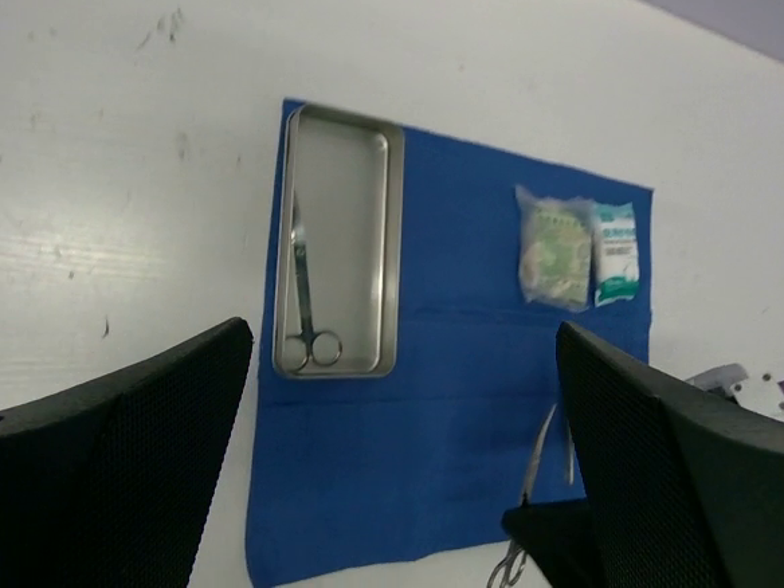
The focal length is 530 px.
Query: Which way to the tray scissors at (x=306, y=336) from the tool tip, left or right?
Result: left
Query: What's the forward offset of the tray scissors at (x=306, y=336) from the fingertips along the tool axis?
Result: 13.3 centimetres
